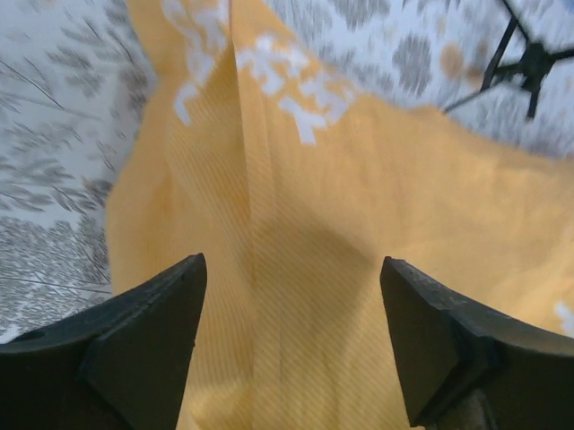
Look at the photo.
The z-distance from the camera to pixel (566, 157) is 563 mm.
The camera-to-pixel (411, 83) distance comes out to 405 mm.
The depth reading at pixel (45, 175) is 263 mm.
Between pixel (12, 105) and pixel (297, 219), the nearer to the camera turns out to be pixel (297, 219).
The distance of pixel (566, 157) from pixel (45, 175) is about 659 mm.
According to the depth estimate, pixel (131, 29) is 277 mm from the camera.
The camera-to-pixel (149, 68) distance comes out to 286 mm.
